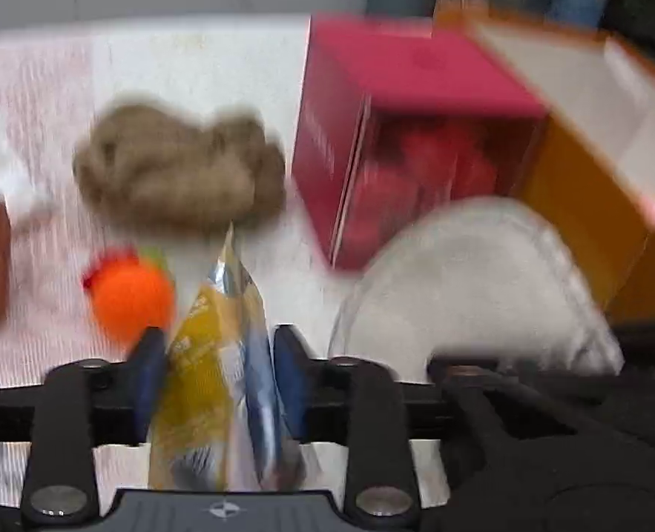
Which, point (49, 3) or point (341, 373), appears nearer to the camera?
point (341, 373)

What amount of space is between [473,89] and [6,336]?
0.282 meters

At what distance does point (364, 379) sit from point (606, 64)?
51.7 cm

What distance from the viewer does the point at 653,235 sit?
0.737 ft

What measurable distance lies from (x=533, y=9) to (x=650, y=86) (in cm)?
233.7

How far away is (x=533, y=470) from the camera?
0.070 m

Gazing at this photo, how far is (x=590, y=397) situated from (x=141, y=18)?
1.744 meters

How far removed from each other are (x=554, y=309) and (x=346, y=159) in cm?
14.6

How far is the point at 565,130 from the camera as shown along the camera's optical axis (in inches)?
10.91

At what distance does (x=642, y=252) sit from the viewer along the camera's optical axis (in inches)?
9.07

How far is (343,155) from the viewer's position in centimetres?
29.4

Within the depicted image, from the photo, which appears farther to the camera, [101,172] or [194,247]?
[194,247]

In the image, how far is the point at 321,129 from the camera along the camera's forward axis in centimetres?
32.7

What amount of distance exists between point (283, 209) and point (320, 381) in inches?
10.35

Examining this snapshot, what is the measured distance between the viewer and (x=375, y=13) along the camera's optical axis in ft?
5.624

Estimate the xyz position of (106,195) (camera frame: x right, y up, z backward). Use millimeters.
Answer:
(-119, 38, -280)

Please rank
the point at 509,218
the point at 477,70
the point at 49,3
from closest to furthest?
the point at 509,218 < the point at 477,70 < the point at 49,3

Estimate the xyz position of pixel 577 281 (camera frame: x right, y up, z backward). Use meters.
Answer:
(0.091, -0.008, -0.186)

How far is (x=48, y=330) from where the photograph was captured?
0.837ft

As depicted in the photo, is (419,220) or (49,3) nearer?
(419,220)

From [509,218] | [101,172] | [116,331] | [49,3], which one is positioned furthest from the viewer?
[49,3]

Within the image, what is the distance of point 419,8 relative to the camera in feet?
5.444

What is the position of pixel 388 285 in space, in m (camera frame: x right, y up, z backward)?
(0.027, -0.009, -0.244)
